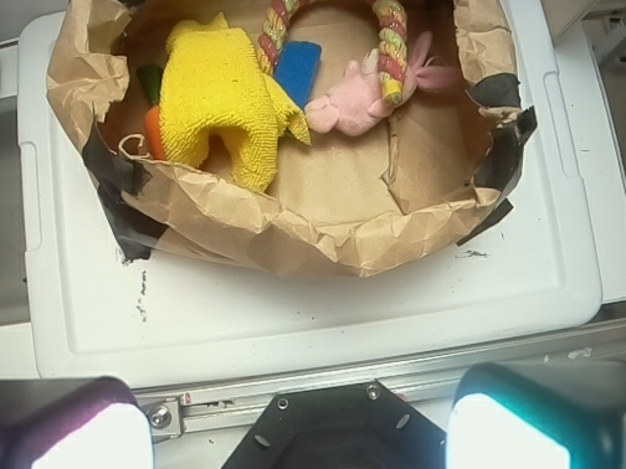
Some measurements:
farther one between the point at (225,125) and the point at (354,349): point at (354,349)
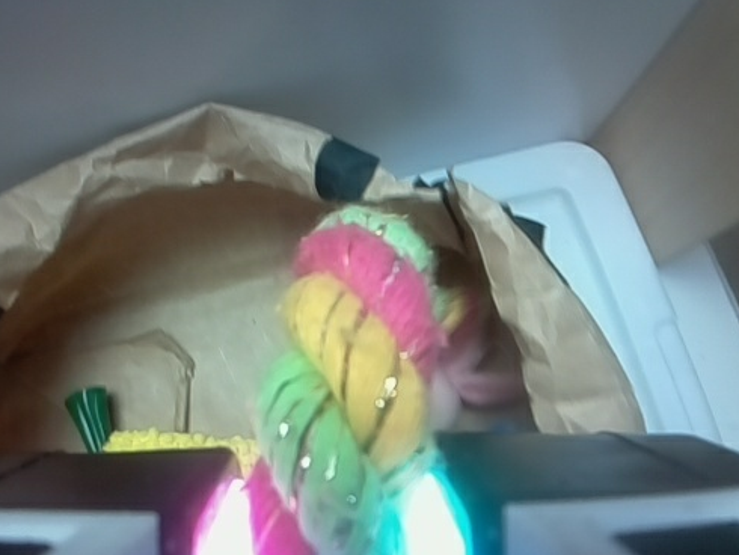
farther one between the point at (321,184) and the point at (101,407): point at (101,407)
